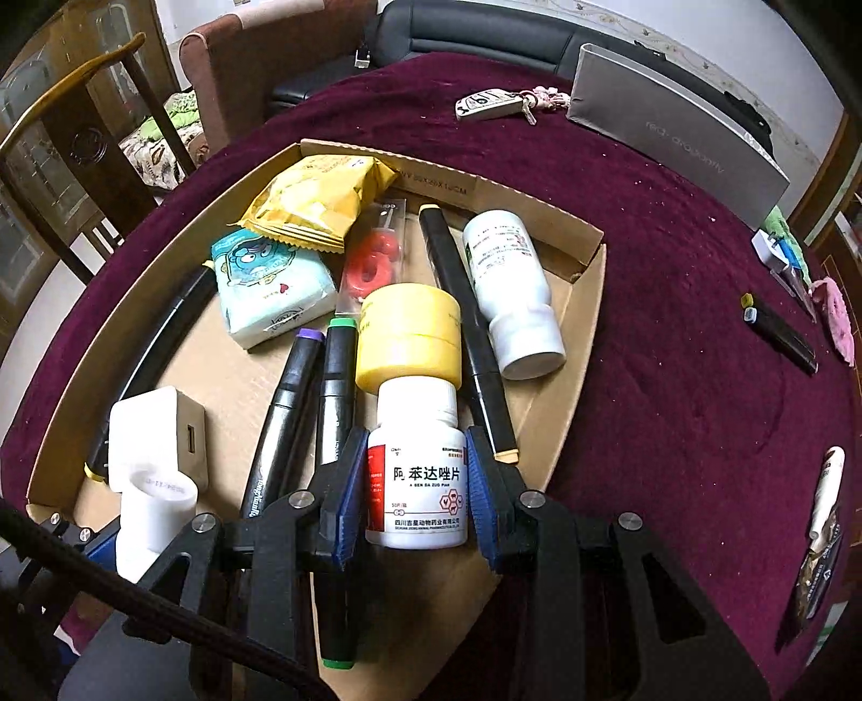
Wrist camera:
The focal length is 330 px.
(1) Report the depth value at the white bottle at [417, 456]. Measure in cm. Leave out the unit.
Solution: 9.5
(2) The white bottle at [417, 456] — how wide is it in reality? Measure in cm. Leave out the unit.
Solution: 3.0
